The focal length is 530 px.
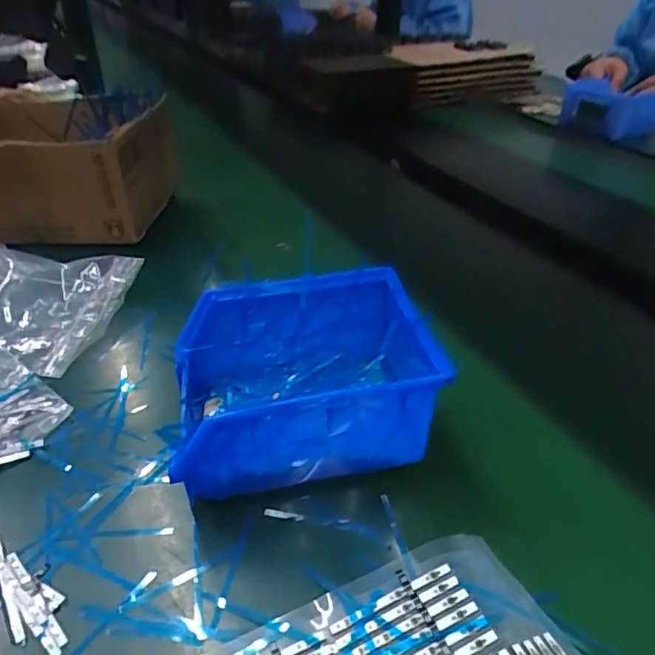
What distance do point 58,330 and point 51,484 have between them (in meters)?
0.148

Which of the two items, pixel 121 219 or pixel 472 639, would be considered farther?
pixel 121 219

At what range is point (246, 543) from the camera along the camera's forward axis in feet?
0.869

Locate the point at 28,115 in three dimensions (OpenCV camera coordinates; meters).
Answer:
(-0.346, -0.245, 0.616)

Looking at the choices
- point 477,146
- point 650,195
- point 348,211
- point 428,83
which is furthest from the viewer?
point 477,146

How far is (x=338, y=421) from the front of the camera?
265 mm

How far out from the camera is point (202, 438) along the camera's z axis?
24.8 centimetres

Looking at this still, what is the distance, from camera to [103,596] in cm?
24.8

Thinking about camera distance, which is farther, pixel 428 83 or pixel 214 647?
pixel 428 83

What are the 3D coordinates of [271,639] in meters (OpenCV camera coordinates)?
(-0.024, 0.133, 0.227)

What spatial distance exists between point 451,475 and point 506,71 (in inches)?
44.77

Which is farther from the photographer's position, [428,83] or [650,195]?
[428,83]

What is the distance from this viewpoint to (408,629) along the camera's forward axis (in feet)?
0.743

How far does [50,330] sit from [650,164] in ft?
2.931

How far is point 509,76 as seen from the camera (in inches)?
47.27

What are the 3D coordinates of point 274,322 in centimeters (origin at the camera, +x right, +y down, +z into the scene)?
(-3.3, -0.3, 33.4)

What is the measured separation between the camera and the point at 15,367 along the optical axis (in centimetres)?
37.7

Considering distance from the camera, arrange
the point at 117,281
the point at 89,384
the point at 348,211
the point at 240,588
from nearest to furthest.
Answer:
the point at 240,588 < the point at 89,384 < the point at 117,281 < the point at 348,211

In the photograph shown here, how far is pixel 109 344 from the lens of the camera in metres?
0.408

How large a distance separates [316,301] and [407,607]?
17.4cm

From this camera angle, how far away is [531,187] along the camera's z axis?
102.5 centimetres

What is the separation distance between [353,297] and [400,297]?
33 mm

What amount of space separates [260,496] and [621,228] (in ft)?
3.049
